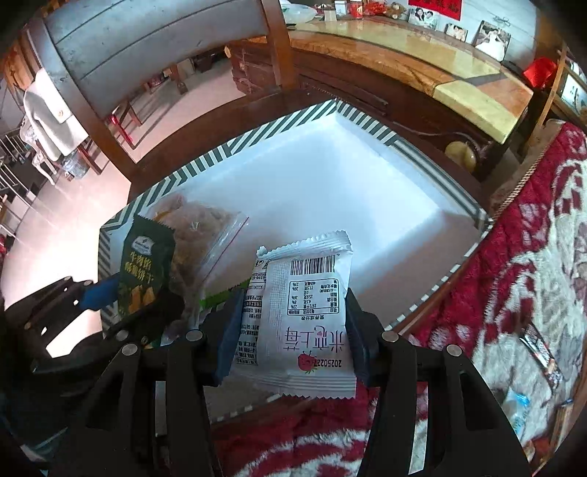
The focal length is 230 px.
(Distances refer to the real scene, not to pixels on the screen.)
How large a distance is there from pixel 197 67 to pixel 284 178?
237.2 centimetres

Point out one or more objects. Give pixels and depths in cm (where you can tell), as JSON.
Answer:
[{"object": "red-and-cream floral blanket", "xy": [532, 257]}, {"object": "white snack packet", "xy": [305, 316], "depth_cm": 9.3}]

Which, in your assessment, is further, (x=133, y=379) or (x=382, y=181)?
(x=382, y=181)

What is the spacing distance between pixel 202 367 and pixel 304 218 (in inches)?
5.99

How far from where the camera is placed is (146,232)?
12.0 centimetres

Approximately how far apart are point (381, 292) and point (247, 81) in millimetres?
1312

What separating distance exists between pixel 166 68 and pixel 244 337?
366 millimetres

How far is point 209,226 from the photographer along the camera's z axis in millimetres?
178

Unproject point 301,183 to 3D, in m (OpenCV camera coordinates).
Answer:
(0.011, -0.055, 0.216)

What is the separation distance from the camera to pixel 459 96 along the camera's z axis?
0.859 feet

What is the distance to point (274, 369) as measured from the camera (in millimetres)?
85

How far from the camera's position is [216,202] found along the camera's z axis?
0.727ft

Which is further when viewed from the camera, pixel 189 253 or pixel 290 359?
pixel 189 253

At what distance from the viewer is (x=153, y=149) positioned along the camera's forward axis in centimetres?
31.4

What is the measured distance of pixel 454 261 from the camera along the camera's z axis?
150mm

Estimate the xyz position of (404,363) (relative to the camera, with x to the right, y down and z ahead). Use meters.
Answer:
(0.038, 0.041, 0.060)

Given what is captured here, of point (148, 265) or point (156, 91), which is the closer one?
point (148, 265)

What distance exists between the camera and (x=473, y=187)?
0.613 ft
